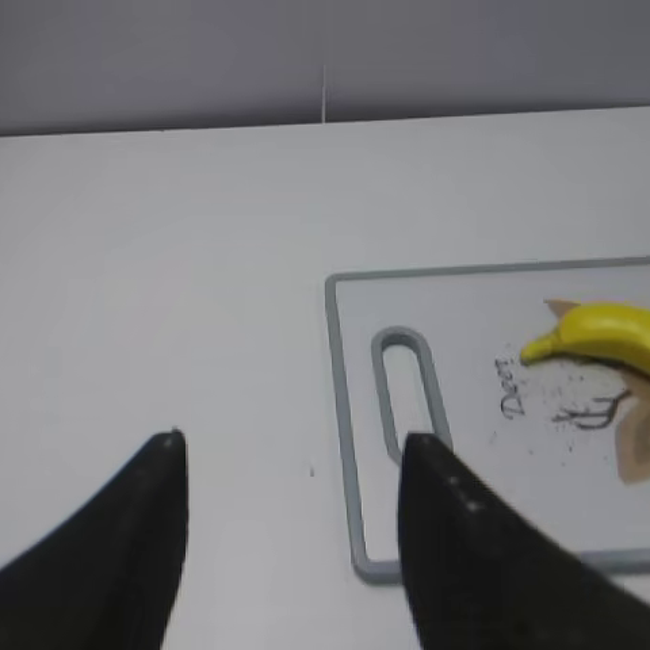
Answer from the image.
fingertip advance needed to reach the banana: 286 millimeters.
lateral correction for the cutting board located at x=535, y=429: Right.
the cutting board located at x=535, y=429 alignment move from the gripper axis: Right by 153 millimeters; down by 144 millimeters.
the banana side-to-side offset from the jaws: Right by 223 millimeters.
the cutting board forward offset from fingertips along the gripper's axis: 259 millimeters.
